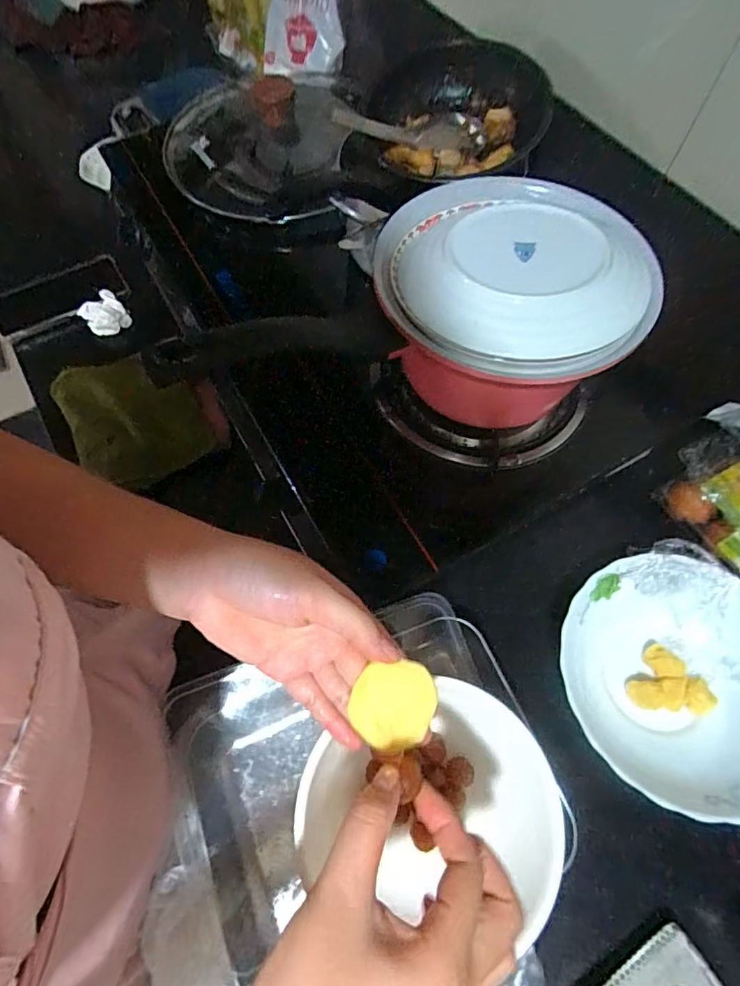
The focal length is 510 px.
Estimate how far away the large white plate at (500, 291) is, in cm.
36.2
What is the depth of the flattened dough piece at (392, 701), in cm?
29.3
